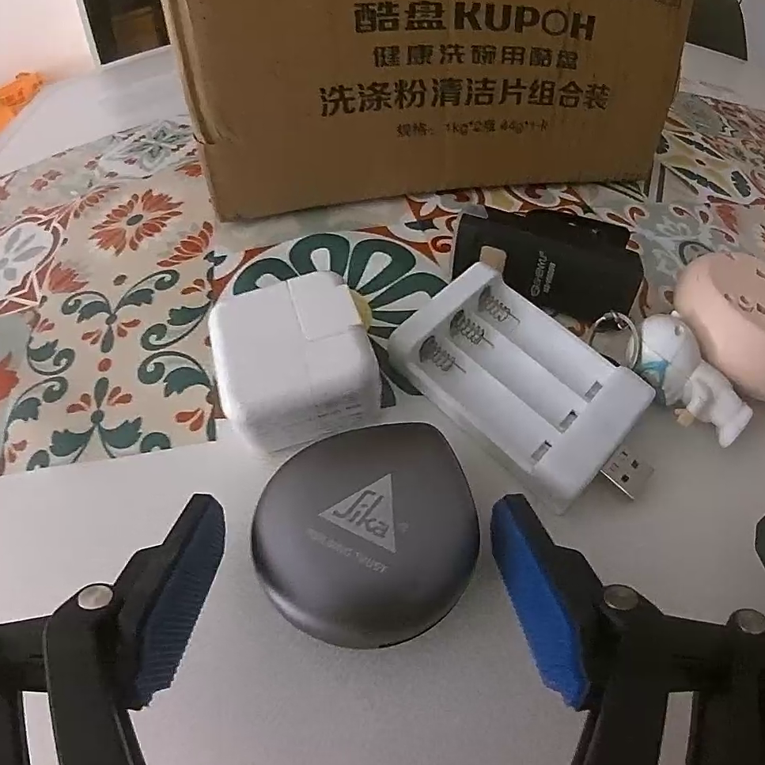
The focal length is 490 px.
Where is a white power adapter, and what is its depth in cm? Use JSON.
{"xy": [296, 358], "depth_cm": 13.1}
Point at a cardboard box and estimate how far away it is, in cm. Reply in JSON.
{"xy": [426, 54], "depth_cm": 15.9}
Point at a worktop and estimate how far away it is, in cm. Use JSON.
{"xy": [379, 750], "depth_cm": 9.5}
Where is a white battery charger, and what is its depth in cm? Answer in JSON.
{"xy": [517, 382], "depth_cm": 14.6}
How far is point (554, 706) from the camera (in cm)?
9.7
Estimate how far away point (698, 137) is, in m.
0.284
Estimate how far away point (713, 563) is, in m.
0.113
